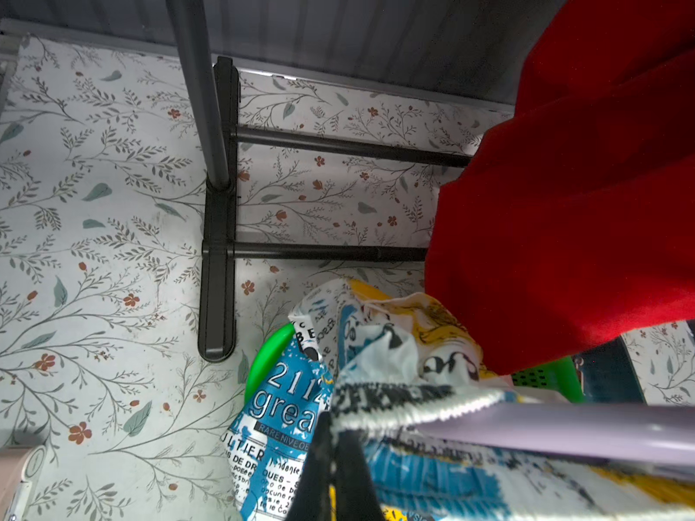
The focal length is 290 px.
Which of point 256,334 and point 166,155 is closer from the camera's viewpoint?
point 256,334

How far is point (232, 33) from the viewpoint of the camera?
44.6cm

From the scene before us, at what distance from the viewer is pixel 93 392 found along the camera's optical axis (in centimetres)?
28.3

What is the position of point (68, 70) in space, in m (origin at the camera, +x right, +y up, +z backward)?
(-0.368, 0.235, -0.364)

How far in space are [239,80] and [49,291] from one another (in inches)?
13.82

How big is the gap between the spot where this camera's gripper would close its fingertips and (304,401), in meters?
0.151

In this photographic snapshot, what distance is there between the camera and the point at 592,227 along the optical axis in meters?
0.168

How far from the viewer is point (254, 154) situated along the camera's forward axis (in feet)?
1.365

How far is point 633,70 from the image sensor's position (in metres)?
0.216

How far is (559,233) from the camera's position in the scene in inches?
7.32

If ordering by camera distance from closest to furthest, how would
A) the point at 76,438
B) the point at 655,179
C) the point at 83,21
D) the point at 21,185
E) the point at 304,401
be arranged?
the point at 655,179 → the point at 304,401 → the point at 76,438 → the point at 21,185 → the point at 83,21

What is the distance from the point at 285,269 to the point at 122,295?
0.608ft

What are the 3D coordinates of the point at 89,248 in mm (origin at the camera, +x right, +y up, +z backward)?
(-294, 13, -316)

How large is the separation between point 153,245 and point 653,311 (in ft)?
1.396

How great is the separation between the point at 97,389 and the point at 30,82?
1.207 ft

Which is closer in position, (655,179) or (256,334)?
(655,179)

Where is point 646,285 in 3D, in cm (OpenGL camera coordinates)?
(14.1, -1.1, -14.6)

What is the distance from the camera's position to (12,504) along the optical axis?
0.236 m

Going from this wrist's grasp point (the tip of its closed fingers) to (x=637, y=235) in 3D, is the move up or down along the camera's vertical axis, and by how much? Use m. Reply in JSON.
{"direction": "up", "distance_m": 0.062}

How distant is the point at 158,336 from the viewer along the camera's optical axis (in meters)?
0.315

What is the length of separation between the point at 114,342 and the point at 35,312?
3.21 inches

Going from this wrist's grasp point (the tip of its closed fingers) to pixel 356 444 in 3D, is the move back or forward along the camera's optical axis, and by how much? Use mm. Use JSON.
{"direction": "back", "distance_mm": 17}

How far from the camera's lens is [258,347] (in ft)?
1.130

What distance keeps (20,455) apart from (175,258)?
20.5 cm

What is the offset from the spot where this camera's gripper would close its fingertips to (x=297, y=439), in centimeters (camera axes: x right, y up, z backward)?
(-3.4, -7.8, -12.6)

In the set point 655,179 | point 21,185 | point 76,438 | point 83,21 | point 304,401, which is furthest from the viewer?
point 83,21

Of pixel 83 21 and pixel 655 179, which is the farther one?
pixel 83 21
